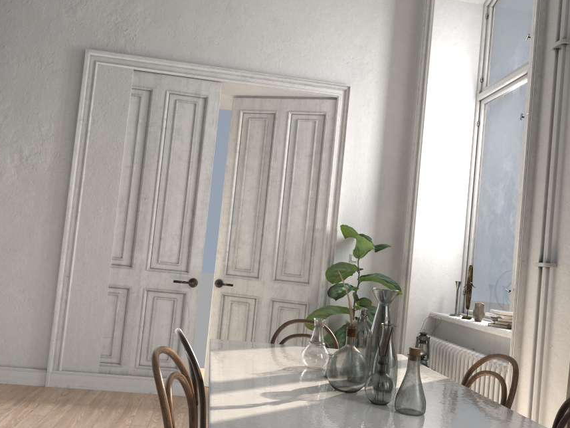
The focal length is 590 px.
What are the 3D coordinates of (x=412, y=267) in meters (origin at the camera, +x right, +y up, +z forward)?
(1.11, -0.46, 5.09)

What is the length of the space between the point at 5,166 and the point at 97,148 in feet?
2.57

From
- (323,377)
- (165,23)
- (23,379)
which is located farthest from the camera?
(165,23)

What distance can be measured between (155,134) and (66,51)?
1042 millimetres

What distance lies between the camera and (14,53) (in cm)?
517

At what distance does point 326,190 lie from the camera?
17.9 feet

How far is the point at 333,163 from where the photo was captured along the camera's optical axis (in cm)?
544

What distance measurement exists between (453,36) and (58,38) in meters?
3.49

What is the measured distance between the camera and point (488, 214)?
4.88 meters

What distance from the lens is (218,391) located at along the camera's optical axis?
1.96m

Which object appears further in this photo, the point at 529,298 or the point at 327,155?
the point at 327,155

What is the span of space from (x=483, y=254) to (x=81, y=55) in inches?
152

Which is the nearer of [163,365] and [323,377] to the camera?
[323,377]

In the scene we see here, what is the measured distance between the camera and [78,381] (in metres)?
5.00

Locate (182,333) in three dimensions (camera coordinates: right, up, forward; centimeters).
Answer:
(-41, -48, 234)

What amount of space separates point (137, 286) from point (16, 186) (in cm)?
134

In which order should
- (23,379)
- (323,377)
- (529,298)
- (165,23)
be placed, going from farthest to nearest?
(165,23)
(23,379)
(529,298)
(323,377)

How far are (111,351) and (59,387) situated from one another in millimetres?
506

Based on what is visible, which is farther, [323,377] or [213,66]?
[213,66]

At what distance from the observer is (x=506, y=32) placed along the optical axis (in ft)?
16.2

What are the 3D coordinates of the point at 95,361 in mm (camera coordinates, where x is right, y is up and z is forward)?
(-1632, -1276, 5057)

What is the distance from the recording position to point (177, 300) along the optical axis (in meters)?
5.22

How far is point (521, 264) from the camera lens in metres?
3.22
